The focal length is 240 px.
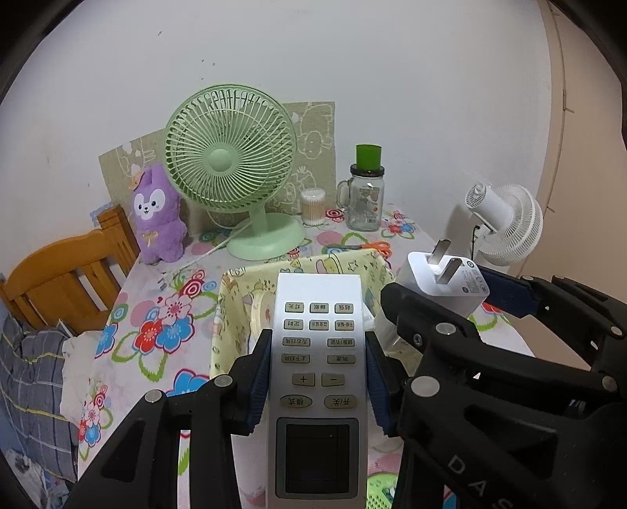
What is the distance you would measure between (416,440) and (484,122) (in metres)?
0.93

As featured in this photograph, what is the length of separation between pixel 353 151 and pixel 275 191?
29.6cm

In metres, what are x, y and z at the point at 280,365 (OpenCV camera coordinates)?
(-0.015, 0.040, 0.099)

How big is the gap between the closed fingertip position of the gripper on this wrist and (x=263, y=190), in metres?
0.29

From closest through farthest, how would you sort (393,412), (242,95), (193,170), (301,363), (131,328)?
1. (393,412)
2. (301,363)
3. (242,95)
4. (193,170)
5. (131,328)

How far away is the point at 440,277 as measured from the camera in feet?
0.32

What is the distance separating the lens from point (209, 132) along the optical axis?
26.6 cm

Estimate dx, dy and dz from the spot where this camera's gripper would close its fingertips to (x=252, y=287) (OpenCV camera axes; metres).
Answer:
(-0.080, -0.017, 0.166)

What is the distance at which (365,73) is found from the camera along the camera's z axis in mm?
422

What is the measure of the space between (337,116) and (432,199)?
0.41 meters

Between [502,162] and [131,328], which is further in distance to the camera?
[502,162]

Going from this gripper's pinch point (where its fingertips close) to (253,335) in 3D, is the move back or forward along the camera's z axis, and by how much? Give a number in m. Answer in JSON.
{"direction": "forward", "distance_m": 0.127}

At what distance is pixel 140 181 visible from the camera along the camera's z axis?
16.09 inches

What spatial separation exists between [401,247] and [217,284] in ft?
1.20

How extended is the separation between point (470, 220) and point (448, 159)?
0.29m

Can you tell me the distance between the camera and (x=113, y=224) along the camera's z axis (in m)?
0.43

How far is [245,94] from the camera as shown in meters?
0.25

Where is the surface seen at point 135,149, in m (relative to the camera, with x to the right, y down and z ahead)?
(-0.422, -0.290, 0.388)

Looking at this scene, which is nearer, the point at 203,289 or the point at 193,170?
the point at 193,170

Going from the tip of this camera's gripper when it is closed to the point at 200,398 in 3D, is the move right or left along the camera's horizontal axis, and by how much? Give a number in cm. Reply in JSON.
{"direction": "left", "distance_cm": 3.7}

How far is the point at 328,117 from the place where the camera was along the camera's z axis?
0.48 meters

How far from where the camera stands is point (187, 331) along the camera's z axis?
328 millimetres

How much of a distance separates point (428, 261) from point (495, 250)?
71.3 centimetres

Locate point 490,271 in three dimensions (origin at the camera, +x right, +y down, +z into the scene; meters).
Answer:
(0.094, -0.001, 0.105)

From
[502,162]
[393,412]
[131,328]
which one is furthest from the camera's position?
[502,162]

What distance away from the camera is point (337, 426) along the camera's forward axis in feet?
0.27

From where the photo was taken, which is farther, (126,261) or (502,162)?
(502,162)
